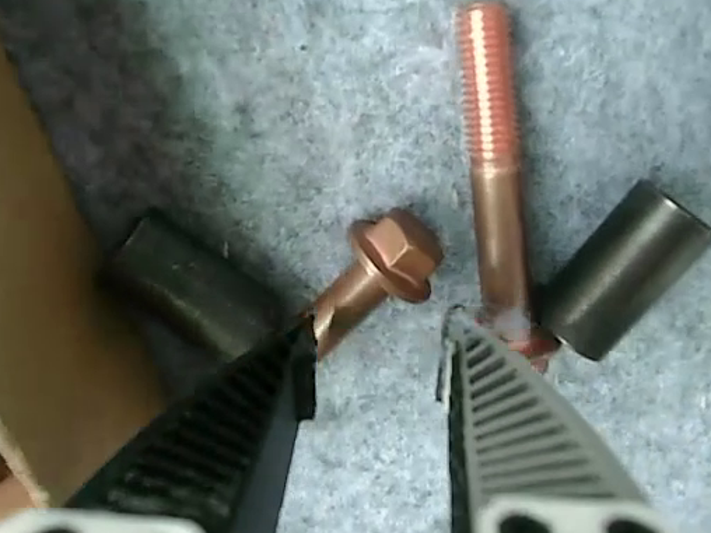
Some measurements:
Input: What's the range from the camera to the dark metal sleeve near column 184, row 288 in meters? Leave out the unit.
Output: 0.119
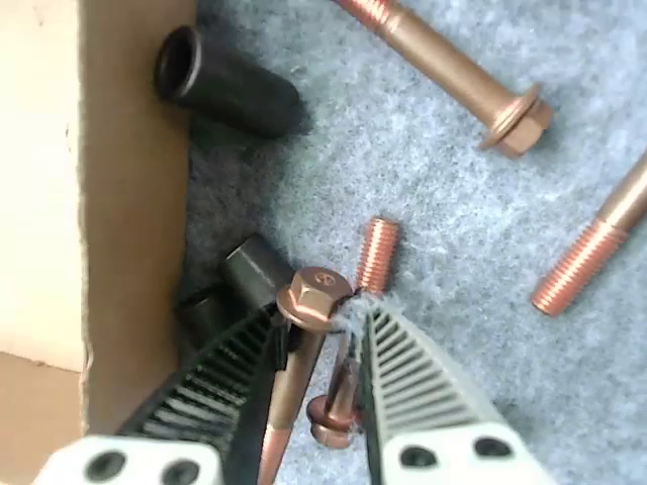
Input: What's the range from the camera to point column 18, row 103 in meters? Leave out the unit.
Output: 0.148
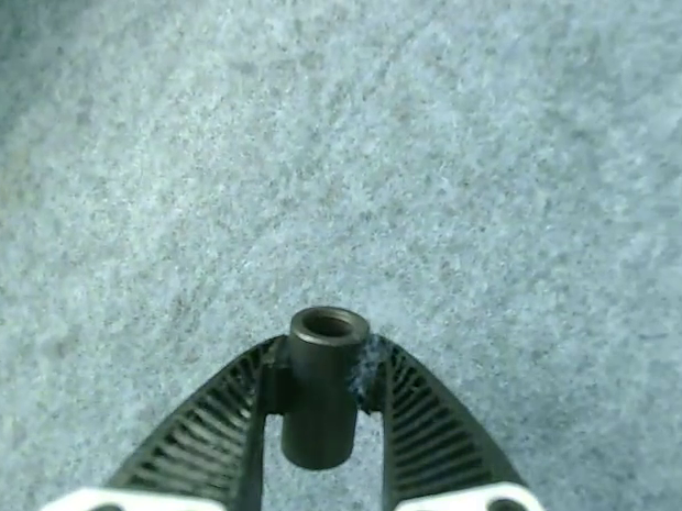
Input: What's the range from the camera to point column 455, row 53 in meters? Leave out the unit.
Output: 0.163
